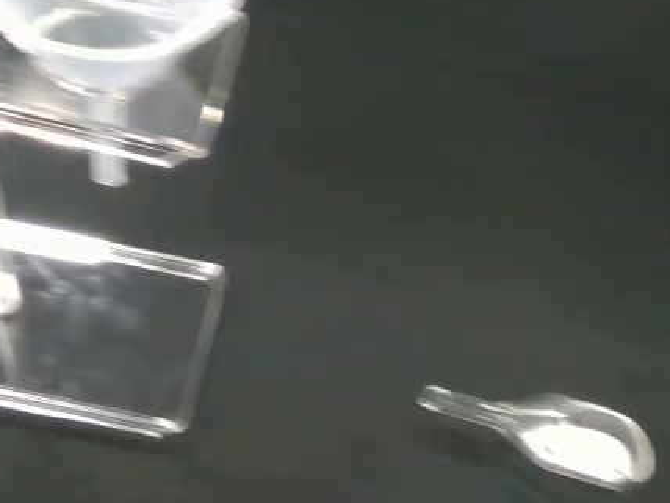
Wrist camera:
which is deeper the spot at <57, 232> or the spot at <514, 155>
The spot at <514, 155>, by depth.

What distance is the spot at <493, 398> from the camera at in inches?
Maybe 18.7 inches.

what is distance of the spot at <299, 80> to the camera
In inches, please.
It's roughly 23.5 inches from the lens.

What depth does the camera see the spot at <651, 323> at in inches?
It's roughly 20.4 inches from the lens.

